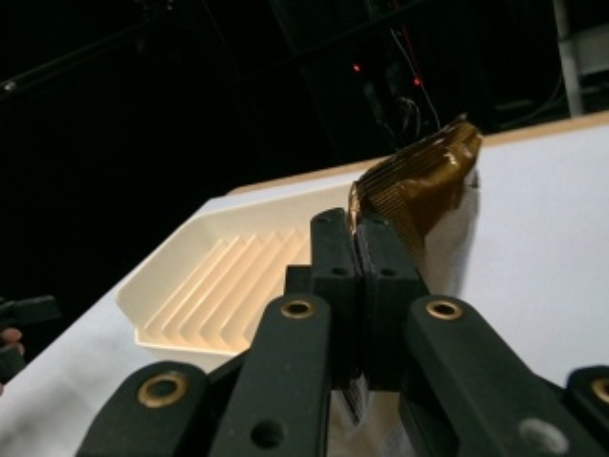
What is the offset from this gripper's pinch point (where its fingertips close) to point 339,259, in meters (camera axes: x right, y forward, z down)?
(-0.003, -0.027, 0.000)

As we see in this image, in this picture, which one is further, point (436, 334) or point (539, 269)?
point (539, 269)

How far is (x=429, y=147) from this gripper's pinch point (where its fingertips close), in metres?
0.043

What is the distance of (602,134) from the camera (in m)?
0.380

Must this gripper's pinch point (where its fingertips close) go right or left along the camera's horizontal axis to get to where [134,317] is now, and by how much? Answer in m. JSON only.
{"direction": "left", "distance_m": 0.167}

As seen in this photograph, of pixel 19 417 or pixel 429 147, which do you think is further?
pixel 19 417

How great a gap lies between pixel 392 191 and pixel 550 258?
230 millimetres

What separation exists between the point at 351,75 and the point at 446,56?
0.440m

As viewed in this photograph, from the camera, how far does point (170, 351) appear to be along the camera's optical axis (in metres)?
0.339

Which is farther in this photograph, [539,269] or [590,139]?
[590,139]

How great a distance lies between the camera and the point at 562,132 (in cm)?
41.8

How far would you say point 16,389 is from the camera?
0.526 meters

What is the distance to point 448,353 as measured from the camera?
6.0 centimetres

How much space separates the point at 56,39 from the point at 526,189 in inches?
55.51

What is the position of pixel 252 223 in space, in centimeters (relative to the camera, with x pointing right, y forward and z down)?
(-5.1, 41.0, -0.5)

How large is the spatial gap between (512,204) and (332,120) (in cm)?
145.7

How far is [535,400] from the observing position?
50mm

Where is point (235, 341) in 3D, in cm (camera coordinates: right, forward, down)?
(-5.0, 30.1, 8.2)

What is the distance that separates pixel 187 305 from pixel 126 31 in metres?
1.277

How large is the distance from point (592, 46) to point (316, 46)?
3.082ft

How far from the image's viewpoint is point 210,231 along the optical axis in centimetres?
44.3

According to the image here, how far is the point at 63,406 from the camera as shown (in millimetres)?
439

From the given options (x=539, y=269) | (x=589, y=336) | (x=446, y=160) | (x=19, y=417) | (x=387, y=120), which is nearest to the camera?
(x=446, y=160)

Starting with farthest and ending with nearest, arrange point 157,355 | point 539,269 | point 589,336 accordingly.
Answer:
point 157,355 > point 539,269 > point 589,336

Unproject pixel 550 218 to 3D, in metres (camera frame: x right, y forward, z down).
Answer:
(0.194, 0.321, -0.008)

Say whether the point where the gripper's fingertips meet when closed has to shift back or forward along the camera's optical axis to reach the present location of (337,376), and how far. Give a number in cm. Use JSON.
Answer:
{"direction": "back", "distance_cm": 2.8}

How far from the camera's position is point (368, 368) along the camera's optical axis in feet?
0.268
